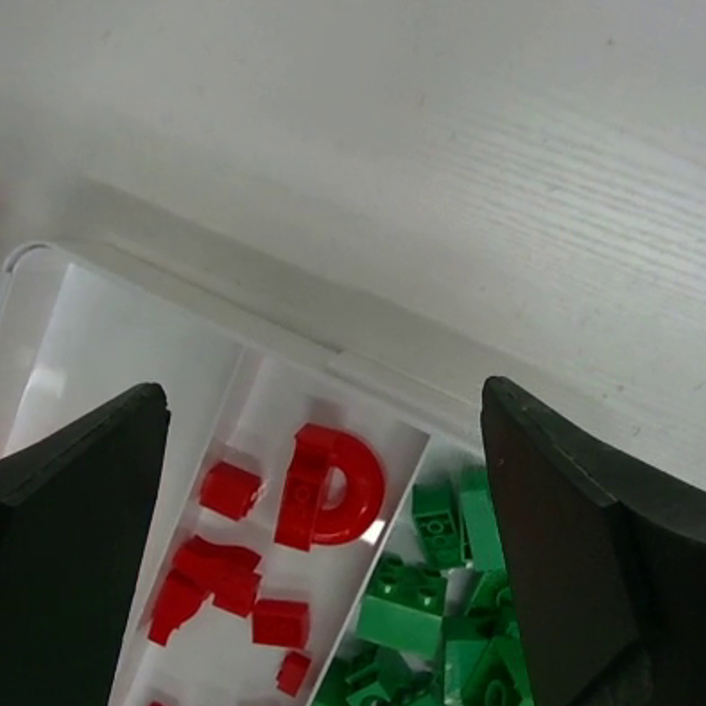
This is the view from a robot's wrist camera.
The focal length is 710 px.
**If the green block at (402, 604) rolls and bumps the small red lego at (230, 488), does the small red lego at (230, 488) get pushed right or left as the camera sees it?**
left

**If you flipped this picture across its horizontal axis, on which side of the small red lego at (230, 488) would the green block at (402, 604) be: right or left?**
right

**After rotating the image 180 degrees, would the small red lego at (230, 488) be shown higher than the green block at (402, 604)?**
no

